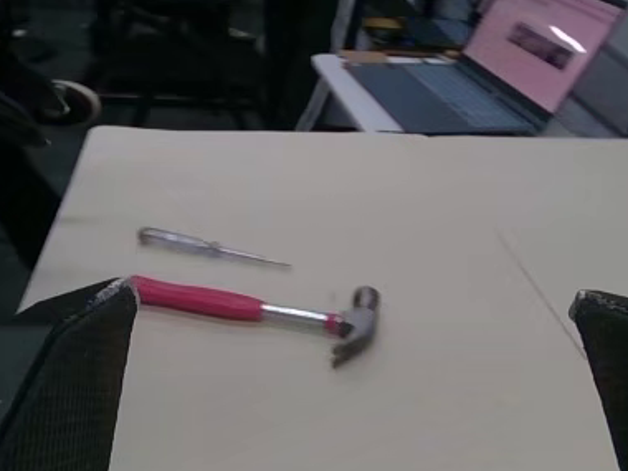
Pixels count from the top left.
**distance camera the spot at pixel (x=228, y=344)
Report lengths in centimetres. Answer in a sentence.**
The spot at pixel (x=228, y=344) lies at roughly 42.9 centimetres from the camera.

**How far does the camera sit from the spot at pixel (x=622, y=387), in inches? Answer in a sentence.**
In camera coordinates, the spot at pixel (x=622, y=387) has a depth of 3.5 inches.

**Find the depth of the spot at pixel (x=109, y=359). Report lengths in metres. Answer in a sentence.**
From where the picture was taken, the spot at pixel (x=109, y=359) is about 0.090 metres away.

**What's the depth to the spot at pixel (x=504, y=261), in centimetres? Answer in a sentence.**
Relative to the camera, the spot at pixel (x=504, y=261) sits at a depth of 53.9 centimetres.

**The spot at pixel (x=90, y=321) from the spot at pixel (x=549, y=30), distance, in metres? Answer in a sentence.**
The straight-line distance between the spot at pixel (x=90, y=321) and the spot at pixel (x=549, y=30) is 1.263 metres.

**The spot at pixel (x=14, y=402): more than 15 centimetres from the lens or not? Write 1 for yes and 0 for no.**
0

